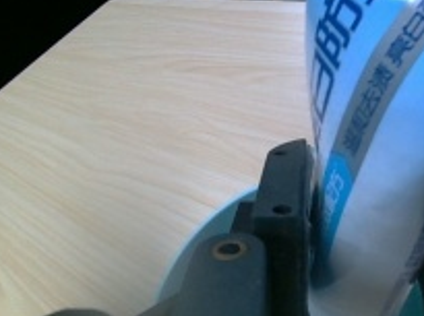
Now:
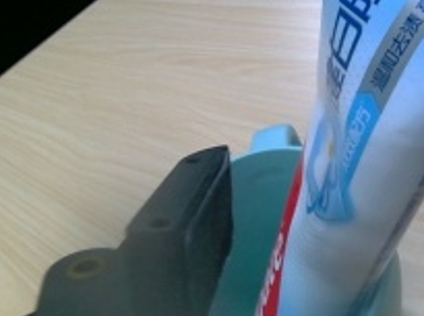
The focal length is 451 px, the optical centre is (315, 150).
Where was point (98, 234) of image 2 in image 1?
[107, 250]
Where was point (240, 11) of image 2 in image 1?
[250, 16]
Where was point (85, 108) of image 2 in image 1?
[93, 117]
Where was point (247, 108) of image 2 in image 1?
[259, 118]
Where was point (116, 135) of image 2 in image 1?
[125, 146]
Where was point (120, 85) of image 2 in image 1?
[129, 94]
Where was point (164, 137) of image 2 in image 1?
[174, 148]
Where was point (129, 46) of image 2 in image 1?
[136, 52]
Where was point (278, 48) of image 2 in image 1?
[290, 55]
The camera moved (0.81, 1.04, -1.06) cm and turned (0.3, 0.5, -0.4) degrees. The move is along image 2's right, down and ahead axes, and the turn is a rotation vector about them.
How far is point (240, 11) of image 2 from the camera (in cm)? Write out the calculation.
Same point in image 1: (250, 16)
Lens distortion: small
Without the rotation = (250, 16) rotated by (-0.3, -0.5, 0.4) degrees = (247, 18)
Parallax in x = 247 - 240 = 7 px, too small to triangulate
Depth by eye ≈ 46.5 cm
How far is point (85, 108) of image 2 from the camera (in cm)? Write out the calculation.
Same point in image 1: (93, 117)
Lens distortion: small
Without the rotation = (93, 117) rotated by (-0.3, -0.5, 0.4) degrees = (88, 118)
Parallax in y = 118 - 108 = 10 px
Pixels from centre = 118 - 150 = -32 px
Depth = (focal length * move down - pixels from centre * move ahead) / parallax = (451 * 1.04 - (-32) * (-1.06)) / 10 = (469.04 - 33.92) / 10 = 435.12 / 10 = 43.5 cm
